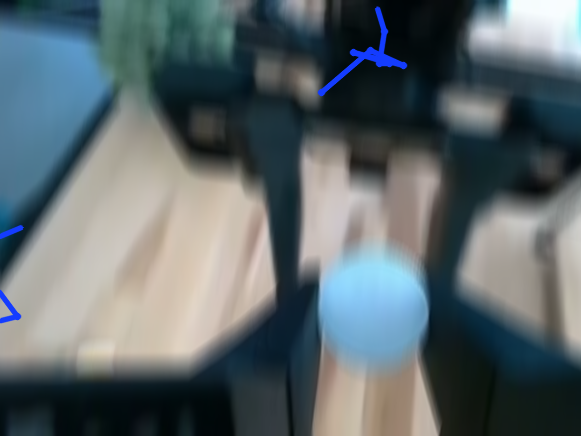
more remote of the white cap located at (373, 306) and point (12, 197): point (12, 197)
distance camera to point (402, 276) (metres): 0.089
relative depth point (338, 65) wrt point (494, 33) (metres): -0.382
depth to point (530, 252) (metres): 0.400
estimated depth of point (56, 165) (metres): 0.478
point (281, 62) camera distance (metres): 0.559
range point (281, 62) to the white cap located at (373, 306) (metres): 0.530
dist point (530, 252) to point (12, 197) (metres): 0.568
